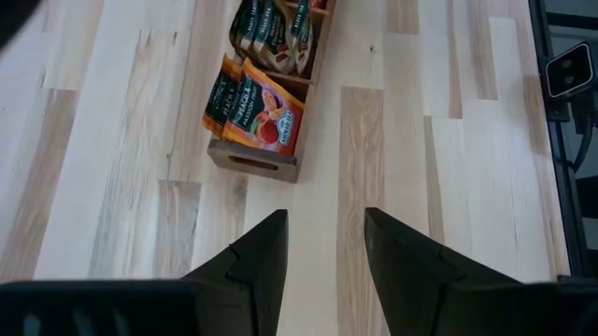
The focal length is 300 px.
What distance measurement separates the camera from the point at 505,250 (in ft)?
0.96

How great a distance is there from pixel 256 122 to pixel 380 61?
174 mm

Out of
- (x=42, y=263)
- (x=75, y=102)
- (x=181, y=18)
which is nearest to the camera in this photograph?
(x=42, y=263)

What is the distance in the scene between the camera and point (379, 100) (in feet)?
1.06

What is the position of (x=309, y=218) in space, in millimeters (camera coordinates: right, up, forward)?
(8, -45, 287)

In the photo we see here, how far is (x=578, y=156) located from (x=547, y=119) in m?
0.05

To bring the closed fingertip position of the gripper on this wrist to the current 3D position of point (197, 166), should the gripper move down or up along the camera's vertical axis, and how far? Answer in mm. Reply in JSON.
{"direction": "up", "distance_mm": 23}

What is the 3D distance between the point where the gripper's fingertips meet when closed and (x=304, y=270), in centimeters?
18.1

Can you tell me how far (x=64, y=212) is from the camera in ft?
0.89

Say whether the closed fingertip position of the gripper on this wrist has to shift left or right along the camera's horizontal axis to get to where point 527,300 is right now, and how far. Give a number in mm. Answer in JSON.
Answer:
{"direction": "right", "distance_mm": 19}

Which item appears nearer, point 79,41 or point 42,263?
point 42,263

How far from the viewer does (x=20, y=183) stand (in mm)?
274

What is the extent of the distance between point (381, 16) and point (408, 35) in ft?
0.13

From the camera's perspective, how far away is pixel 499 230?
29.8cm

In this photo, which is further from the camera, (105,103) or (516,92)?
(516,92)

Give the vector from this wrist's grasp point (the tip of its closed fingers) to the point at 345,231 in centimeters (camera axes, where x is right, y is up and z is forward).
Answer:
(3.2, -3.9, 17.7)

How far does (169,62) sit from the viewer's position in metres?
0.32

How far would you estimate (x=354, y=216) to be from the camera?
291mm

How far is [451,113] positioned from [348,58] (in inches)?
5.01

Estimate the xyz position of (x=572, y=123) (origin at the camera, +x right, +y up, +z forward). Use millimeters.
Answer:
(290, 50, 320)

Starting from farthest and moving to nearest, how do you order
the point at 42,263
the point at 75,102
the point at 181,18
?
1. the point at 181,18
2. the point at 75,102
3. the point at 42,263

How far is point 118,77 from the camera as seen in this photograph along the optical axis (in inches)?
12.06

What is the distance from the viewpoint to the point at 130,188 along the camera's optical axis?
11.07 inches

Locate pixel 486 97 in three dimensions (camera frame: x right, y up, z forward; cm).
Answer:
(20.6, 8.1, 33.3)

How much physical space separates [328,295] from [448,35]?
1.042 feet

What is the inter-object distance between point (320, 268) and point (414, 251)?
0.22m
